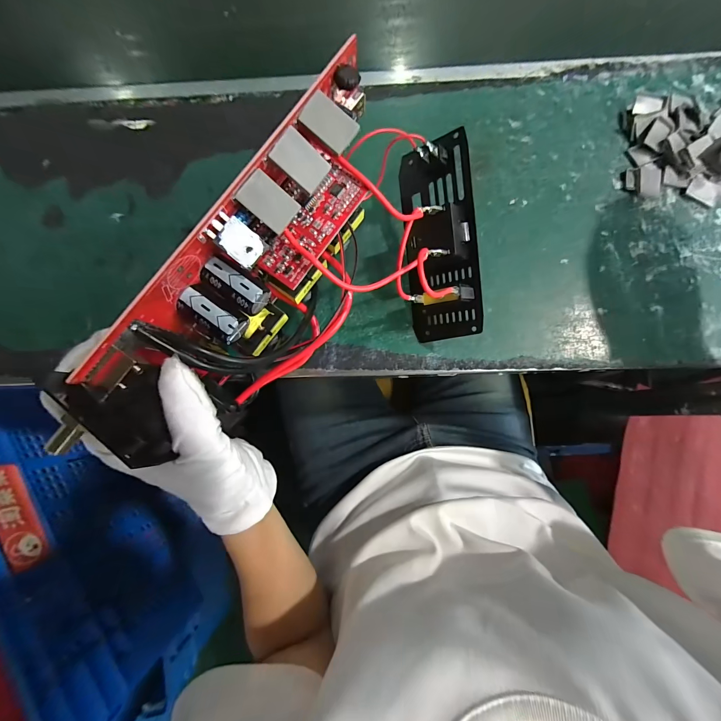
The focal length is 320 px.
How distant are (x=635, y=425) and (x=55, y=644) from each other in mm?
1005

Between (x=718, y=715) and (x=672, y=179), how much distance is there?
34.3cm

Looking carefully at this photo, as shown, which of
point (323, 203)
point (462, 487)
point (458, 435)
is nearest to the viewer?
point (323, 203)

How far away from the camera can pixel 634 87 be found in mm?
272

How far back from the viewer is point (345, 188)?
0.166 meters

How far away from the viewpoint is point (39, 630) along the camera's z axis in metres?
0.355

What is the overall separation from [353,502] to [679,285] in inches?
14.11

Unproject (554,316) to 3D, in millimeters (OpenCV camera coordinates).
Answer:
(157, -36, 255)

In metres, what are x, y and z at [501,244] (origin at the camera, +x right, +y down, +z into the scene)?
(0.117, -0.097, 0.262)

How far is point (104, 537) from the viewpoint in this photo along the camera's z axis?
1.576 feet

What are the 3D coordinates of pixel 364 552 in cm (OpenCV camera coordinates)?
(0.4, 17.8, 29.3)

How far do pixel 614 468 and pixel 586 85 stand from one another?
2.302ft

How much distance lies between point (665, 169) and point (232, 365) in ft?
1.220

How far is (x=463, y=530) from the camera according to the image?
0.279 meters

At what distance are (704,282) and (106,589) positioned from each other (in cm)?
76.5

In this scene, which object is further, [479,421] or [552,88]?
[479,421]

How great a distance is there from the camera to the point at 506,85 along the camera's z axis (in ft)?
0.914

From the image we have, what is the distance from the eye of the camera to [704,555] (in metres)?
0.200

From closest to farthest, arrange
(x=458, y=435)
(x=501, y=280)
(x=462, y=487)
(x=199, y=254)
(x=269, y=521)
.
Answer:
1. (x=199, y=254)
2. (x=269, y=521)
3. (x=501, y=280)
4. (x=462, y=487)
5. (x=458, y=435)

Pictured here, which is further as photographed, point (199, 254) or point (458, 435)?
point (458, 435)

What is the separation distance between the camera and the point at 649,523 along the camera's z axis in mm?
621

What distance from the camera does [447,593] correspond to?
0.728ft
